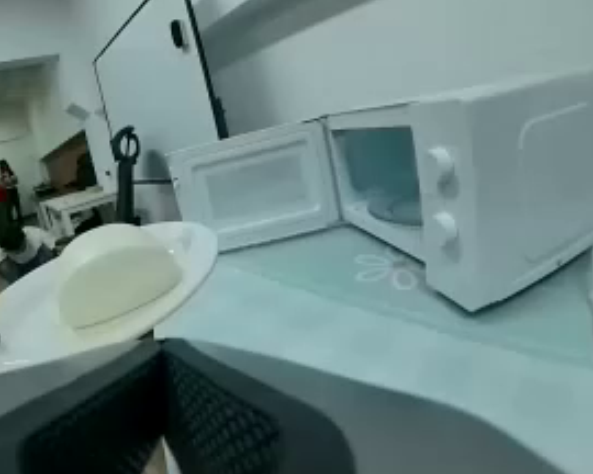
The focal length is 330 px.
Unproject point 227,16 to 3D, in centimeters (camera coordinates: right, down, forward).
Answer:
(-21.8, -87.0, 113.5)

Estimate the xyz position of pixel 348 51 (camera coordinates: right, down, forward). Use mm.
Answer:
(211, -610, 1075)

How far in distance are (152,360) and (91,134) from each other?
10.272ft

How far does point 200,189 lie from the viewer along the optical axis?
70.4 cm

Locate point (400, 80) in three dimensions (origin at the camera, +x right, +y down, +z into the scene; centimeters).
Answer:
(35.1, -46.6, 102.0)

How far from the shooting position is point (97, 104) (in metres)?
2.35

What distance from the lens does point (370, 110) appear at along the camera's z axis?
1.847 feet

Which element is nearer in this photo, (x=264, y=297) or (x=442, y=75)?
(x=264, y=297)

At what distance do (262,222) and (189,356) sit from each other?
67.1cm

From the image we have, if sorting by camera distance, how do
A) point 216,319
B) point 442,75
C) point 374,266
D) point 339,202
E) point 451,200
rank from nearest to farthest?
point 451,200, point 216,319, point 374,266, point 339,202, point 442,75

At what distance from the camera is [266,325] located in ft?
1.59

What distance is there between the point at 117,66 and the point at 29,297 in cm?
184.1

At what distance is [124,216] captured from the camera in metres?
1.42

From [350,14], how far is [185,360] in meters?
1.21

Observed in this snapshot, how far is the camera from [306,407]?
7.8cm

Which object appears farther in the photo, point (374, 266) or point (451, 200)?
point (374, 266)

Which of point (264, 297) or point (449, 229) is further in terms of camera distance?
point (264, 297)

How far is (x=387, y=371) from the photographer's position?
377 mm

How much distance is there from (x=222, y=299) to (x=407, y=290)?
28.6cm

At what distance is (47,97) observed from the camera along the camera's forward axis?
2.94m

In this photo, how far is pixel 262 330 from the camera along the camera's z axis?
1.558 feet

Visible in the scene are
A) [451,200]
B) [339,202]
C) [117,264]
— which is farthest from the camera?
[339,202]

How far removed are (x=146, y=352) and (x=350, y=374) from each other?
1.067 feet
